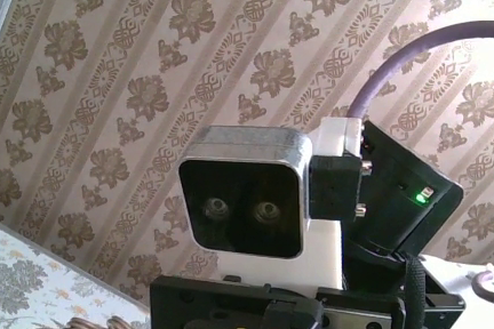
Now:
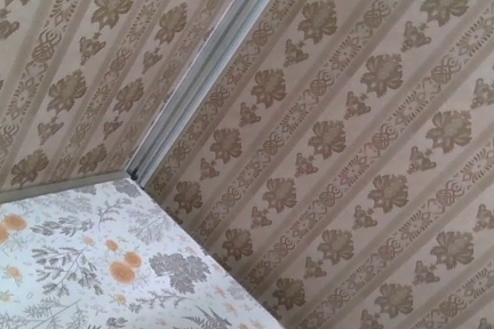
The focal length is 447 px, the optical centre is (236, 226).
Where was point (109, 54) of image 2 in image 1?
out of view
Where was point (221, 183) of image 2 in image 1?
[37, 165]
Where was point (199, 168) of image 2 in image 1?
[6, 152]
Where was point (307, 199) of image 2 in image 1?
[139, 168]
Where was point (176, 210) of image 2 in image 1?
out of view
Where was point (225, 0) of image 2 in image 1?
out of view
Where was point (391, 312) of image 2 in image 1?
hidden
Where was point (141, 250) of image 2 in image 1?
out of view
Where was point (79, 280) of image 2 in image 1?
out of view
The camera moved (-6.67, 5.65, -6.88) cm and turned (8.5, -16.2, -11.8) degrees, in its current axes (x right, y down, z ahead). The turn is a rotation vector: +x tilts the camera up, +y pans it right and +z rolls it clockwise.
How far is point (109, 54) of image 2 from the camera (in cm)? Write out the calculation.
In image 1: out of view, so can't triangulate
Depth ≈ 61.4 cm
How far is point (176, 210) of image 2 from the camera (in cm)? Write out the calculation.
In image 1: out of view, so can't triangulate
Depth ≈ 93.4 cm
